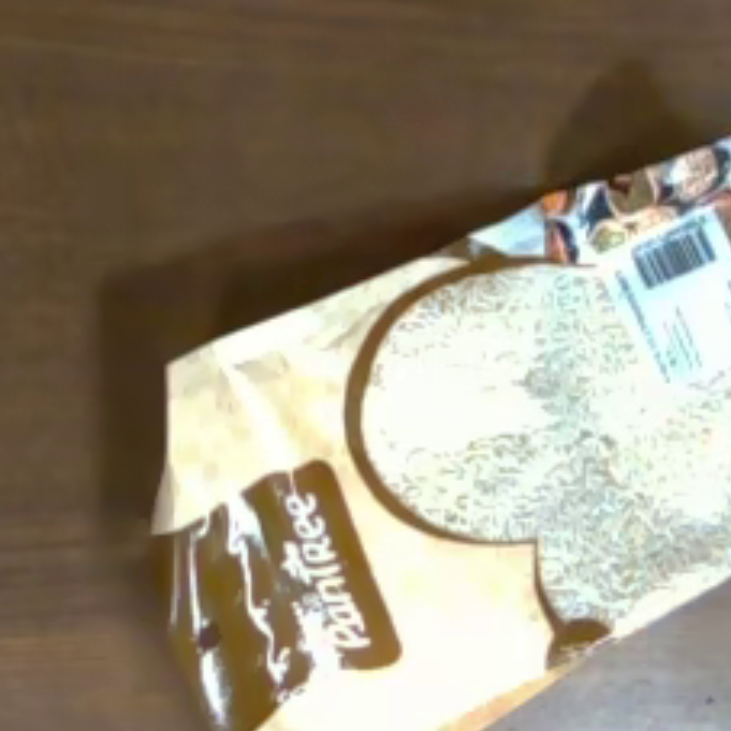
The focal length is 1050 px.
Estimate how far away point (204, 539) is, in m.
0.307
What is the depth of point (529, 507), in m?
0.327
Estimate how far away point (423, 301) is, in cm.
32.1
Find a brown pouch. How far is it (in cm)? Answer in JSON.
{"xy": [491, 455], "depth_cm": 32.6}
